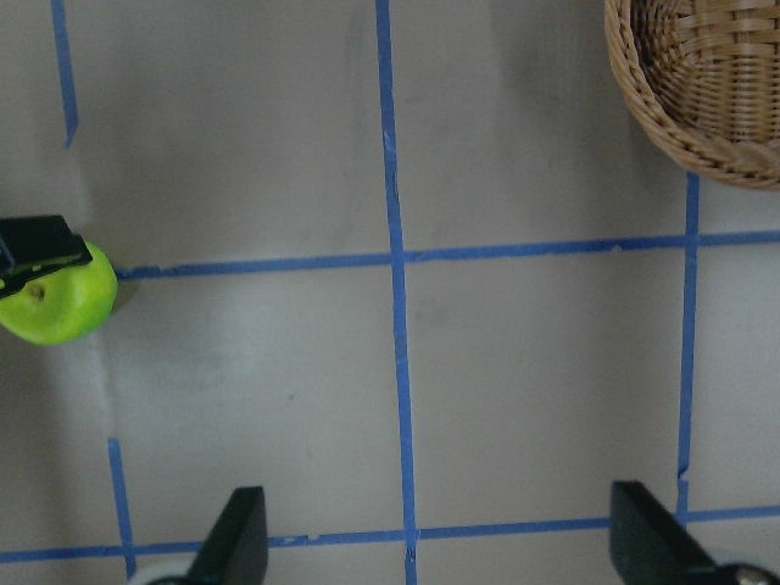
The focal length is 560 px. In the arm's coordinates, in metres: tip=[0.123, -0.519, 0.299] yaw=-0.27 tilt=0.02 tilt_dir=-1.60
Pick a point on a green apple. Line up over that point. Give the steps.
Green apple: at (66, 304)
Spot straight below the gripper: (407, 324)
Error right in the picture: about -0.235 m
Error up in the picture: about 0.029 m
Picture right, in the arm's axes = (cos(yaw), sin(yaw)) = (cos(-0.27), sin(-0.27)) = (0.964, -0.267)
Picture up, in the arm's axes = (-sin(yaw), cos(yaw)) = (0.267, 0.964)
Move = error right * picture right + error up * picture up = -0.235 * (0.964, -0.267) + 0.029 * (0.267, 0.964) = (-0.219, 0.091) m
New position = tip + move = (0.123, -0.519) + (-0.219, 0.091) = (-0.096, -0.428) m
Distance to move = sqrt((-0.219)^2 + 0.091^2) = 0.237 m
Lined up before moving (within 0.02 m)? 0.237 >= 0.02, so no
